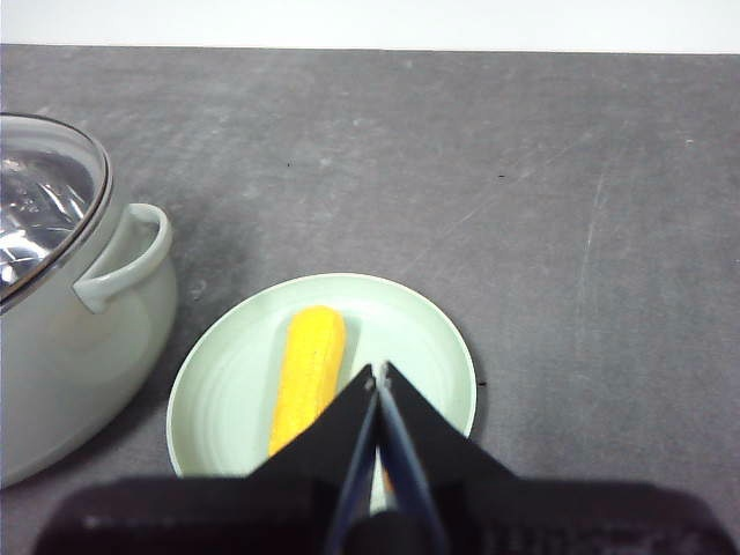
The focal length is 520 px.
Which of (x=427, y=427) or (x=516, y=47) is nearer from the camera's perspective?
(x=427, y=427)

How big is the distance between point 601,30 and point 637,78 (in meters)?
0.092

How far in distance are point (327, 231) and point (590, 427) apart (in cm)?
27.8

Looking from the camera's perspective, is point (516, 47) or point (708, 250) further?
point (516, 47)

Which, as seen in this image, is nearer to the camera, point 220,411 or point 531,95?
point 220,411

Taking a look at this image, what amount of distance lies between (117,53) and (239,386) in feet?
2.267

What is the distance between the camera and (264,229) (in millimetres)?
502

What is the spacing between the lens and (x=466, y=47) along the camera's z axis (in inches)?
29.22

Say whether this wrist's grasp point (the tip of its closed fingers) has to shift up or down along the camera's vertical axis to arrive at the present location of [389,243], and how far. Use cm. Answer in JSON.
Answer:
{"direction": "up", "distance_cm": 5.6}

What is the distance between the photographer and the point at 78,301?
29.3cm

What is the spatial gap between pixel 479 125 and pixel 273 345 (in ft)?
1.190

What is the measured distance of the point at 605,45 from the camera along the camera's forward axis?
0.703m

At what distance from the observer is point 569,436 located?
0.337m

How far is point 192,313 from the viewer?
1.419 feet

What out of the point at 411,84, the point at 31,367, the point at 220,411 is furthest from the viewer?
the point at 411,84

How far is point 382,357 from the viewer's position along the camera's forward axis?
0.384 meters

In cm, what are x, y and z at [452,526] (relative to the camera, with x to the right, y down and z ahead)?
(0.9, 3.0, 6.3)

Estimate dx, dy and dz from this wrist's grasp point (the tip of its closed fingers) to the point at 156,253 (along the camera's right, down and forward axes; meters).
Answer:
(-0.129, -0.039, 0.170)

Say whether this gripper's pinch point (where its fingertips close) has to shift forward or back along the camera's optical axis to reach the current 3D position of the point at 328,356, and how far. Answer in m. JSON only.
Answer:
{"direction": "forward", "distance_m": 0.217}

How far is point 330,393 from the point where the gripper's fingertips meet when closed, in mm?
216

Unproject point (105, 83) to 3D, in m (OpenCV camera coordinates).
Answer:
(-0.387, -0.272, 0.742)

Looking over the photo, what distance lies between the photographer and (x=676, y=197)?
1.607 ft

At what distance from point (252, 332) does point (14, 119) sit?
240mm

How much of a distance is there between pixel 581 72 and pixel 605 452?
1.704ft

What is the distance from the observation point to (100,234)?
30.7cm

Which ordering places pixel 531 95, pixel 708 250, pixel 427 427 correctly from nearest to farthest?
pixel 427 427, pixel 708 250, pixel 531 95

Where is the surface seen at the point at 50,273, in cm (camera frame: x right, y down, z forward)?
(-17.4, -0.1, 27.7)
